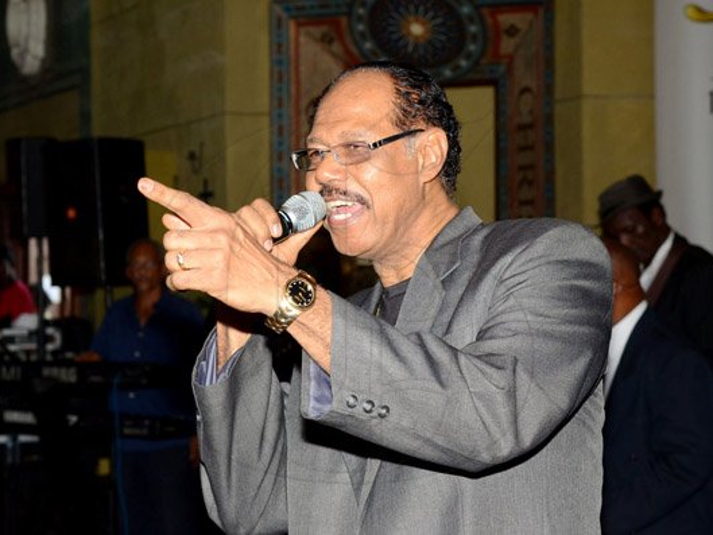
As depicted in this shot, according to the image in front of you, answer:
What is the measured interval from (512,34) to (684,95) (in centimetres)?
193

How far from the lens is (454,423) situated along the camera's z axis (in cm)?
159

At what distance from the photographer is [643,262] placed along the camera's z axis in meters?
5.65

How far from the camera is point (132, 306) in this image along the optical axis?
19.7ft

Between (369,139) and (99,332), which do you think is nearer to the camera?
(369,139)

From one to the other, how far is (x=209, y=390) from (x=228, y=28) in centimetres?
686

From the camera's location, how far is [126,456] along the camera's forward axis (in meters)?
5.65

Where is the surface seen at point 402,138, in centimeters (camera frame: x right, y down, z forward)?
(6, -18, 193)

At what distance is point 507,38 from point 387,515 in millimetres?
6863

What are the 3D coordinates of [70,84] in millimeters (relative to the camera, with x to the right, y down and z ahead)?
(-2328, -1494, 11267)

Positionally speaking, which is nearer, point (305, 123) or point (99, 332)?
point (305, 123)

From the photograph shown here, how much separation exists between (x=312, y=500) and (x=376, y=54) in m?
6.55

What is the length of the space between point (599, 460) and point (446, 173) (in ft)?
1.57

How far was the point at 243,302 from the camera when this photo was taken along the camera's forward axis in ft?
4.99

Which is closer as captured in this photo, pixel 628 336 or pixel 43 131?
pixel 628 336

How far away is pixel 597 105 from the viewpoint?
7635 mm

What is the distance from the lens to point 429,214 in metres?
2.02

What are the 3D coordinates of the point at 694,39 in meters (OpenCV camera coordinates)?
(1.60, -1.08, 6.57)

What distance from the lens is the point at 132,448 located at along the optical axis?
5645 mm

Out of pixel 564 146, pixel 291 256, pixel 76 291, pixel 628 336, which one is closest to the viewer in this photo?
pixel 291 256

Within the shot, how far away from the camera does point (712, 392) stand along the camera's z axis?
337 cm

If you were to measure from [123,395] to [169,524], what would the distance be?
23.1 inches

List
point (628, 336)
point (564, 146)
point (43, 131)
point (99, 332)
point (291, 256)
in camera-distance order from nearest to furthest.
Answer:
point (291, 256) → point (628, 336) → point (99, 332) → point (564, 146) → point (43, 131)
